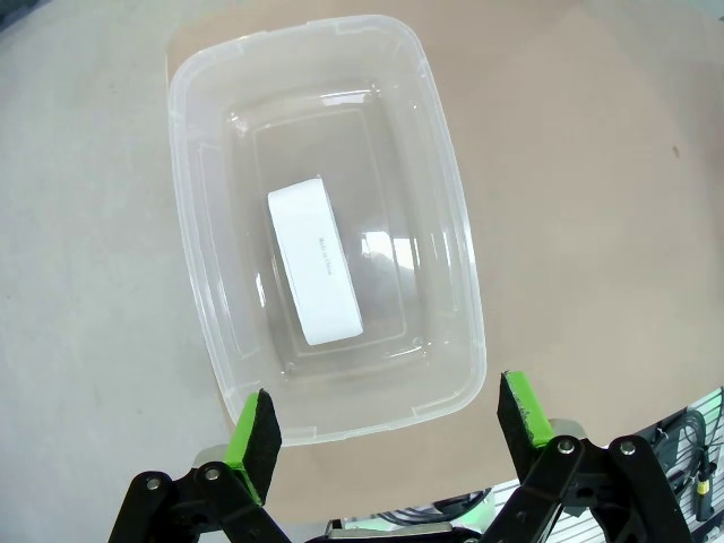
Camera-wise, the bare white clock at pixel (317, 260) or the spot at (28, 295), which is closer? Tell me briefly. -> The bare white clock at pixel (317, 260), by the look of it.
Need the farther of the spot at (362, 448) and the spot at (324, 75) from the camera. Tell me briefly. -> I think the spot at (362, 448).
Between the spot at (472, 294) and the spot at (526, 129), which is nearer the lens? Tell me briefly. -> It looks like the spot at (472, 294) is nearer.
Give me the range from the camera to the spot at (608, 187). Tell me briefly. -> Estimated at 16.1 inches.
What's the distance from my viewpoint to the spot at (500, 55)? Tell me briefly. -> Estimated at 15.5 inches.
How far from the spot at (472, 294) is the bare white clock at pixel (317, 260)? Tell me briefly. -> Around 4.9 inches.
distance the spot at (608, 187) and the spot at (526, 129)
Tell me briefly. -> Around 4.8 inches, point to point.
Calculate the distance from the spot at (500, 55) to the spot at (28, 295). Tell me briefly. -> Roughly 61.4 inches.
